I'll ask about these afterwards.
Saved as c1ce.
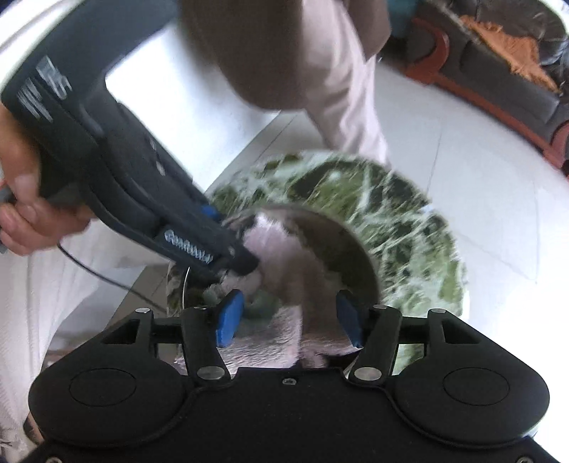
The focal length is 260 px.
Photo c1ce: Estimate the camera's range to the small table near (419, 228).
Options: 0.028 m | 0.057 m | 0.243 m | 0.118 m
0.243 m
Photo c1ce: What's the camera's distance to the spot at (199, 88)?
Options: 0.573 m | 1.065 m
0.573 m
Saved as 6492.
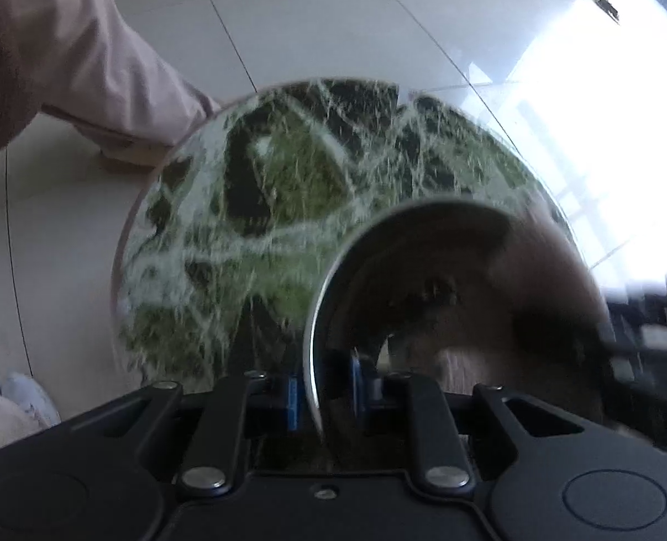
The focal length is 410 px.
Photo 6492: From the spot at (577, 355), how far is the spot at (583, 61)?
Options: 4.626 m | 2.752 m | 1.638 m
1.638 m
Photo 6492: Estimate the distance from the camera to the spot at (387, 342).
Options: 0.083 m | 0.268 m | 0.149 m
0.149 m
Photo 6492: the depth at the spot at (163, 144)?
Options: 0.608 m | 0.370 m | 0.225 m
0.608 m
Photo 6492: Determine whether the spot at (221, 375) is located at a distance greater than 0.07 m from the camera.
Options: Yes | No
Yes
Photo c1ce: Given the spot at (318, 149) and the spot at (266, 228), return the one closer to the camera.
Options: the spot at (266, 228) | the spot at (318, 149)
the spot at (266, 228)
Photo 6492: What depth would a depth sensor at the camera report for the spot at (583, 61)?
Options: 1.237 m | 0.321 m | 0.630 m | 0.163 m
1.237 m
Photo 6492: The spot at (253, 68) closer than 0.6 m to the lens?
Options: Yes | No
No
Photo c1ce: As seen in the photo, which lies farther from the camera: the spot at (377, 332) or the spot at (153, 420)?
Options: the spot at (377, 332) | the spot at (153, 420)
the spot at (377, 332)
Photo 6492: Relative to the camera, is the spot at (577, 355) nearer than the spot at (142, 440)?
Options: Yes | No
No
